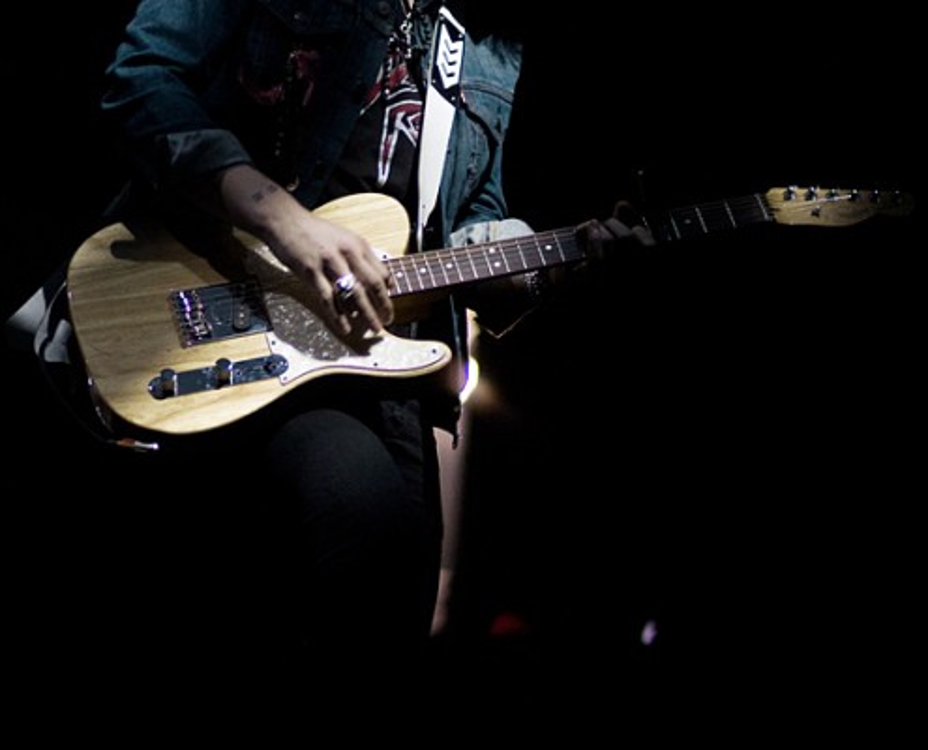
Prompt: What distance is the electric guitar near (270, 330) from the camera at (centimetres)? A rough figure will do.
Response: 93

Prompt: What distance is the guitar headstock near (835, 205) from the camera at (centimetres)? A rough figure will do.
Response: 111

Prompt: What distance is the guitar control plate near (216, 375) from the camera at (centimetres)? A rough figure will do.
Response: 88

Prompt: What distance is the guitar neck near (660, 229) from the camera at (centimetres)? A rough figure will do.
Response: 110

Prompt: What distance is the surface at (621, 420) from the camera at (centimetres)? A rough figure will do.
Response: 134

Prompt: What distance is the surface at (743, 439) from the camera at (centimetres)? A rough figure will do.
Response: 128

